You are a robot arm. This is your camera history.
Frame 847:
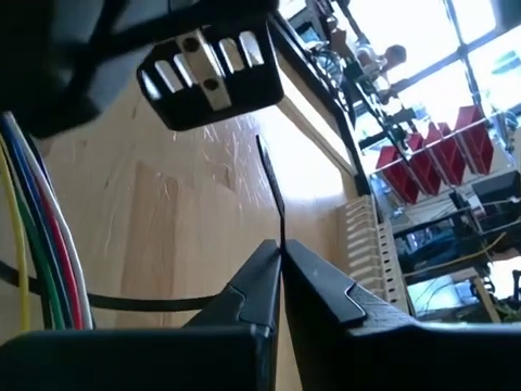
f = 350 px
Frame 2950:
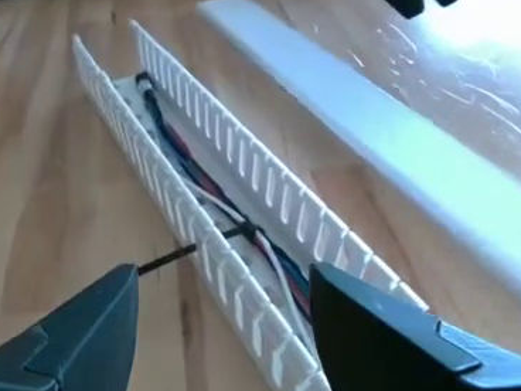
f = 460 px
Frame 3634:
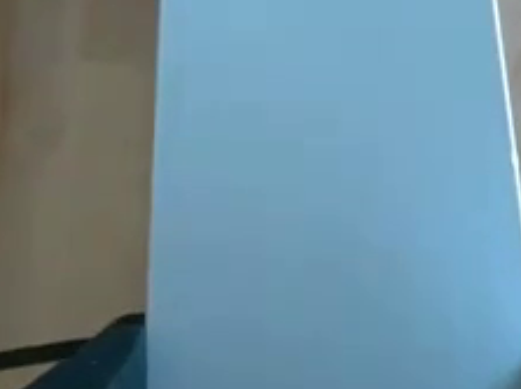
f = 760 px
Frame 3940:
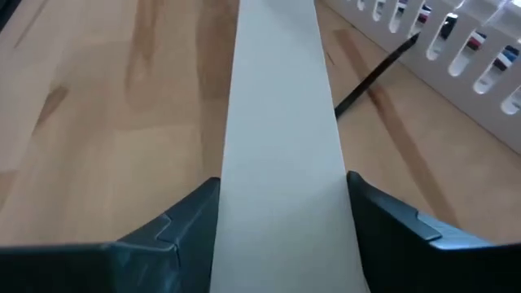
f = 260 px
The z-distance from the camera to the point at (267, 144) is 4 inches.
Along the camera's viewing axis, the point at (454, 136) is 7 inches out.
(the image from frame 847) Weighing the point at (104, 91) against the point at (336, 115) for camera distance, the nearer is the point at (104, 91).
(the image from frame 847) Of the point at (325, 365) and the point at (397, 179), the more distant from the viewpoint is the point at (397, 179).
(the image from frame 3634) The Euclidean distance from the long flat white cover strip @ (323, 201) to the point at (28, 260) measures 5 inches.
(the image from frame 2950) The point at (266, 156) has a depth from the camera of 10 inches.
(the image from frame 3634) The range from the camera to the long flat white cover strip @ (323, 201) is 4 inches.
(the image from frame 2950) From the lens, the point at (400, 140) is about 12 inches away.
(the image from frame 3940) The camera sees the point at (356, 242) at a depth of 3 inches.
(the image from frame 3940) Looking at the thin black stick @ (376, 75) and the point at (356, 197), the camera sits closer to the point at (356, 197).
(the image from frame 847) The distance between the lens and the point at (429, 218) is 134 inches.
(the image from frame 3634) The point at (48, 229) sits 8 inches from the camera.
